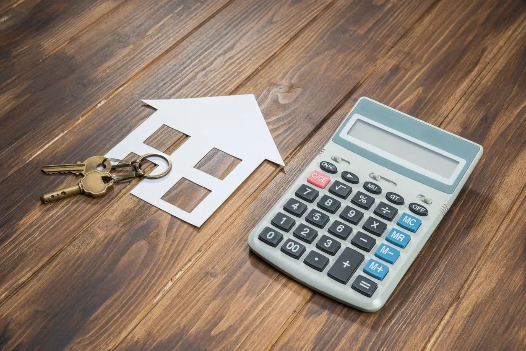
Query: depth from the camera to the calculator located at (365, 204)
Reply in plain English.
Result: Relative to the camera, the calculator located at (365, 204) sits at a depth of 599 mm.
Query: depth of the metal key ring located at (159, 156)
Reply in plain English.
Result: Relative to the camera, the metal key ring located at (159, 156) sits at a depth of 646 mm.
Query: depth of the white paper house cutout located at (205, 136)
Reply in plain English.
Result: Relative to the camera, the white paper house cutout located at (205, 136) sits at a depth of 664 mm.
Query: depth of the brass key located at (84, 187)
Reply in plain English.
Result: Relative to the camera, the brass key located at (84, 187) sits at a depth of 619 mm.
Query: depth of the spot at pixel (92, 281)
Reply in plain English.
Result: Relative to the camera, the spot at pixel (92, 281) sits at a depth of 578 mm.
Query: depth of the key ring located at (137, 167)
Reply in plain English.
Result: Relative to the camera, the key ring located at (137, 167) sits at a depth of 633 mm.
